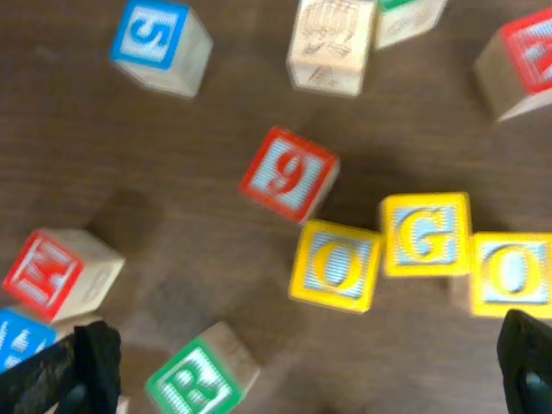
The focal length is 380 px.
- To reach the blue-faced cube at (162, 47) in this image, which way should the red-faced cube at (294, 167) go vertically? Format: JSON
- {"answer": "up"}
- Is the yellow cube at (338, 251) too wide to fit in the gripper, which opens to 2 inches? Format: JSON
- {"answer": false}
- From the viewpoint of the camera, is the yellow cube at (338, 251) to the right or left of the green-faced cube at (202, 381)? Format: JSON
- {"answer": "right"}
- If the robot picked up the yellow cube at (338, 251) and carried it over to the red-faced cube at (294, 167), would it move up or down in the image? Format: JSON
- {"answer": "up"}
- From the camera's view, to reach the red-faced cube at (294, 167), which way must the green-faced cube at (202, 381) travel horizontally? Format: JSON
- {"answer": "right"}
- For the red-faced cube at (294, 167), the stationary target, which direction must the blue-faced cube at (162, 47) be moved horizontally in the image? Format: JSON
- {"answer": "right"}
- relative to the red-faced cube at (294, 167), is the green-faced cube at (202, 381) down or up in the photo
Format: JSON
- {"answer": "down"}
